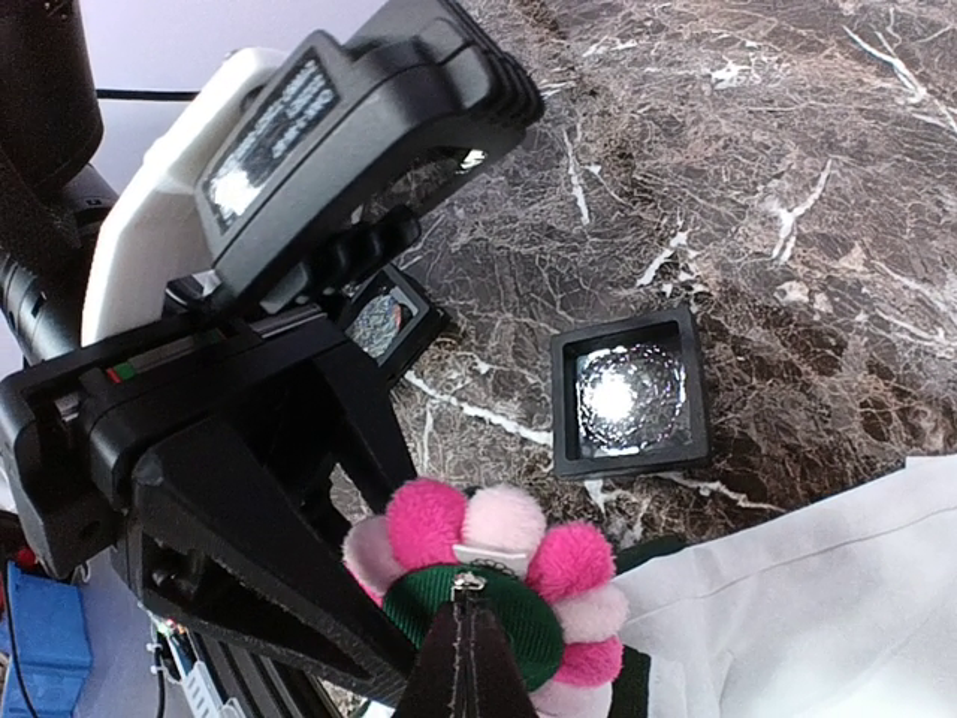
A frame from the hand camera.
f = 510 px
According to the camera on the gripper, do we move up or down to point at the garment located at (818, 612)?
Down.
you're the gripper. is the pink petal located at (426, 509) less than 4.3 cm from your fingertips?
Yep.
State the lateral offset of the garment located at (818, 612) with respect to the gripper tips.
Right: 13.2 cm.
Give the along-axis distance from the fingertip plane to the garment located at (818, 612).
2.8 cm.
